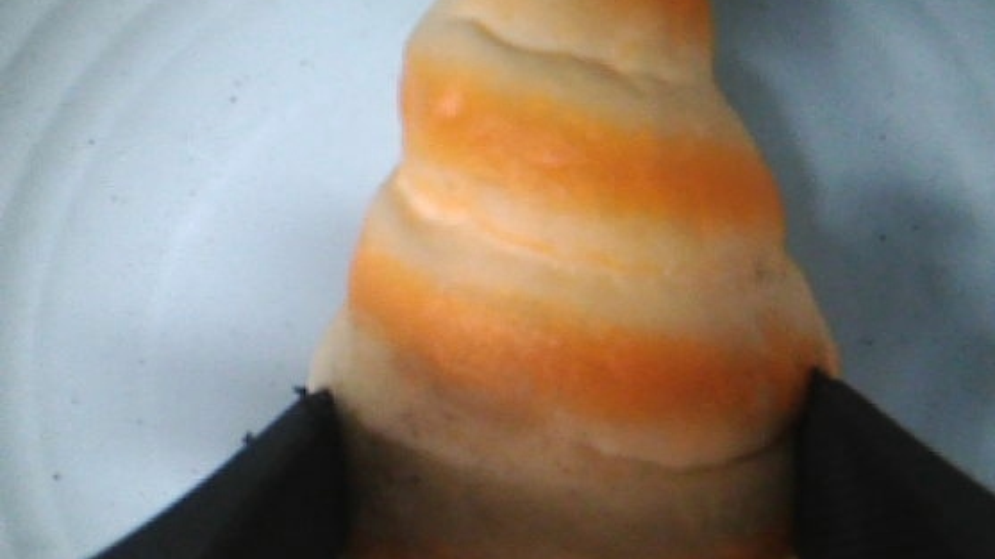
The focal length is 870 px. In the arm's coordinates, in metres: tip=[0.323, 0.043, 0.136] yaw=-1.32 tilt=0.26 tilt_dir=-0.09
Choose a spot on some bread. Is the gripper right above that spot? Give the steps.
Bread: pixel (577, 338)
Spot straight below the gripper: (584, 450)
Gap right in the image ≈ -0.002 m
Gap up in the image ≈ 0.021 m
Image right, in the arm's axes = (cos(yaw), sin(yaw)) = (cos(-1.32), sin(-1.32)) = (0.248, -0.969)
Image up, in the arm's axes = (-sin(yaw), cos(yaw)) = (0.969, 0.248)
Move = gap right × image right + gap up × image up = -0.002 × (0.248, -0.969) + 0.021 × (0.969, 0.248) = (0.020, 0.007) m
New position = tip + move = (0.323, 0.043) + (0.020, 0.007) = (0.343, 0.050) m
Length of the move = √(0.020² + 0.007²) = 0.021 m
Lined up (within 0.02 m)? 0.021 ≥ 0.02, so no
